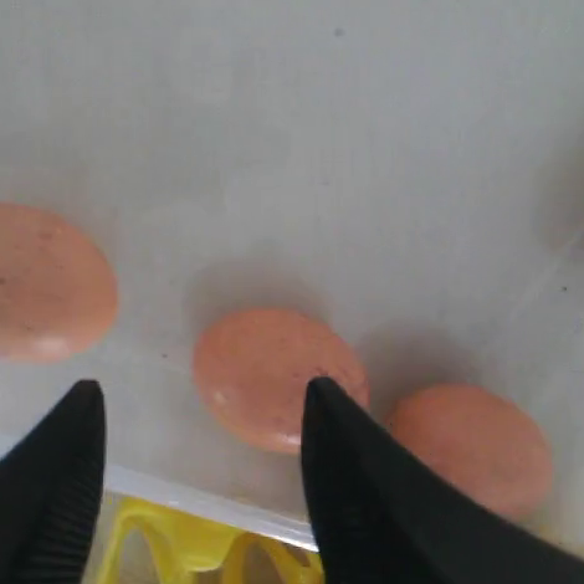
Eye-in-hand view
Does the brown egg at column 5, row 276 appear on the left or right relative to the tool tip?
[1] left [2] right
1

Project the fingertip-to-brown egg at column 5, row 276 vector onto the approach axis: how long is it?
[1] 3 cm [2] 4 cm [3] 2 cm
2

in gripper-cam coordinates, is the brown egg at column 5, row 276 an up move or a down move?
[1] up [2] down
1

